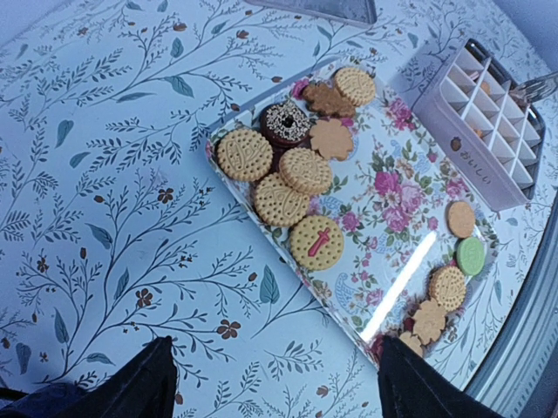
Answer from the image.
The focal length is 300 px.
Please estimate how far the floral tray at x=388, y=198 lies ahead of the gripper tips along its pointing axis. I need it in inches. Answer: 7.7
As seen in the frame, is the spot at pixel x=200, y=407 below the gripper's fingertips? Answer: yes
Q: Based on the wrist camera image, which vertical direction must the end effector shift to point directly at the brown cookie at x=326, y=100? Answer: up
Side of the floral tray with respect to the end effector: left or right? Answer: right
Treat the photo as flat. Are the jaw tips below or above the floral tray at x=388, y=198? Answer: below
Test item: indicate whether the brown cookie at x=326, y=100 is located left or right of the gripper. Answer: right
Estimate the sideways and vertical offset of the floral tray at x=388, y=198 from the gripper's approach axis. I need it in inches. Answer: 4.3 right, 1.1 down
